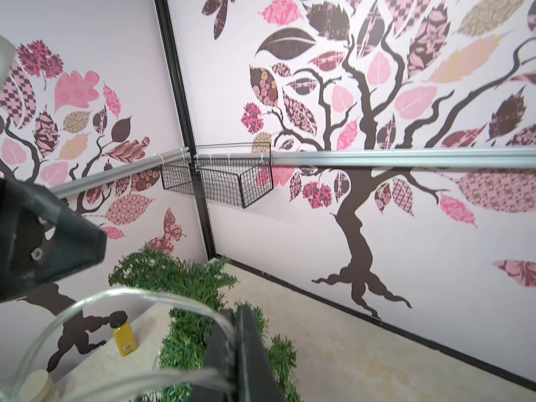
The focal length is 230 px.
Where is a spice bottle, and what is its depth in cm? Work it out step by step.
Location: (120, 324)
Endpoints: (115, 311), (129, 352)
Size in the image = √((129 − 115)² + (352 − 311)²) = 43 px
Actual size ≈ 11.5 cm
Depth = focal length × actual size ÷ size in the image = 230 × 11.5 ÷ 43 = 61.5 cm
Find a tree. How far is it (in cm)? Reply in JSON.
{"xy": [287, 44], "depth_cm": 55.8}
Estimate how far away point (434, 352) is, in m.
0.52
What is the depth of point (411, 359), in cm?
51.0
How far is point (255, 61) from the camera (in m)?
0.62
